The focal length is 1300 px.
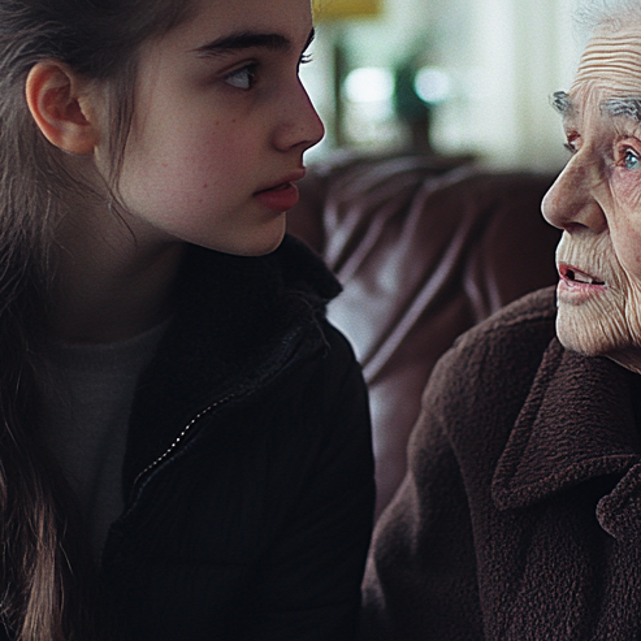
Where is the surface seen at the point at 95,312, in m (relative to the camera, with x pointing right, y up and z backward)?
(-0.21, 0.01, -1.22)

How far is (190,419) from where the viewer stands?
1.16 metres

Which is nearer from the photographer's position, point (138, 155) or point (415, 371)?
point (138, 155)

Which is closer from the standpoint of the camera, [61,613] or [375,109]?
[61,613]

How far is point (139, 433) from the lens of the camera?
3.85ft

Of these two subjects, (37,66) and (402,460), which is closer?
(37,66)

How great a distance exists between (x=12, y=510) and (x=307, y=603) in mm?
281

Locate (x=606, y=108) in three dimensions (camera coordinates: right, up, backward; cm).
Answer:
(25, 19, -114)

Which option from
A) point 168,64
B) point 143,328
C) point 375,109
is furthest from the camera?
point 375,109

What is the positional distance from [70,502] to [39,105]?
1.13ft

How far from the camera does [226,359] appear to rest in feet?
3.93

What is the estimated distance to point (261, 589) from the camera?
3.96ft

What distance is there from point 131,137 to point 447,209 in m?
0.65

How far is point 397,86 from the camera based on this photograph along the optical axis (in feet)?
15.7

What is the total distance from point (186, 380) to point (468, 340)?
293mm

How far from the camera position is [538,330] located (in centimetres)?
128

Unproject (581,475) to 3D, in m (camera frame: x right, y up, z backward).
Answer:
(0.23, -0.14, -1.15)

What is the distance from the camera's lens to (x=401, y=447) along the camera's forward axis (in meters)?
1.49

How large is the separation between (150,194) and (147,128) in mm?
55

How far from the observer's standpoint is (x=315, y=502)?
121 cm

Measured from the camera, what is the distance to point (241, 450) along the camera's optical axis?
119 centimetres

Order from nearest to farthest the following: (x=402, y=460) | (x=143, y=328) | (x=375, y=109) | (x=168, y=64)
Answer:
(x=168, y=64)
(x=143, y=328)
(x=402, y=460)
(x=375, y=109)

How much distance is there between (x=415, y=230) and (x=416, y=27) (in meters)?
3.77
